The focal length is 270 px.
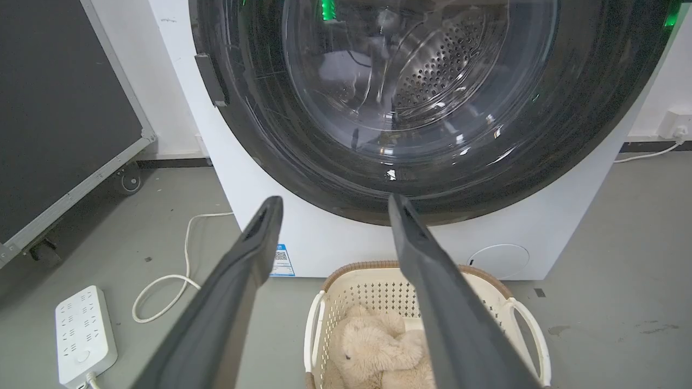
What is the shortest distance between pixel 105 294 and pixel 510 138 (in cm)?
93.8

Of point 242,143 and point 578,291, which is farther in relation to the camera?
point 578,291

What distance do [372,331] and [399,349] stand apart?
0.156 feet

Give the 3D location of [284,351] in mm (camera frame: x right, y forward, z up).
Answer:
(-117, 507, -299)

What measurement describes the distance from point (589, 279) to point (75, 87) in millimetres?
1436

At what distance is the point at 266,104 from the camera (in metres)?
0.33

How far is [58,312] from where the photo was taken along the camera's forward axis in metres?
0.59

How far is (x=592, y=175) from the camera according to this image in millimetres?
382

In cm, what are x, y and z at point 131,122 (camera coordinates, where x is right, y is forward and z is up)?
(-78.8, 93.4, 26.4)

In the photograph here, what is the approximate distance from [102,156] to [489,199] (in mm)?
1104

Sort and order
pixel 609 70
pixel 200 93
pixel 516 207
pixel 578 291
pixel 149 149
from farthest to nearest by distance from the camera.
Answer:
pixel 149 149
pixel 578 291
pixel 516 207
pixel 200 93
pixel 609 70

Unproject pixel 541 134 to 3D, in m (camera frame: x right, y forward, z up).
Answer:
(0.236, 0.314, 0.072)

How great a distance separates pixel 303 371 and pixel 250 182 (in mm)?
350

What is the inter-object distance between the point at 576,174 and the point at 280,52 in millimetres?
451

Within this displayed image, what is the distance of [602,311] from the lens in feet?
1.68

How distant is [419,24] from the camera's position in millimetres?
318

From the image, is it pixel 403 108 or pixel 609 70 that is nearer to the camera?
pixel 609 70

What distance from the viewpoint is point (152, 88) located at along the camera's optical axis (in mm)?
921

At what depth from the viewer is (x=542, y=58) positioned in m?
0.30

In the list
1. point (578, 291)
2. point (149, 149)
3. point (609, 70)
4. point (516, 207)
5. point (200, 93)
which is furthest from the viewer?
point (149, 149)

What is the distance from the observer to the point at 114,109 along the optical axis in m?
0.87

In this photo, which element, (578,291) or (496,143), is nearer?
(496,143)

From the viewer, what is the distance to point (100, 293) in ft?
2.09
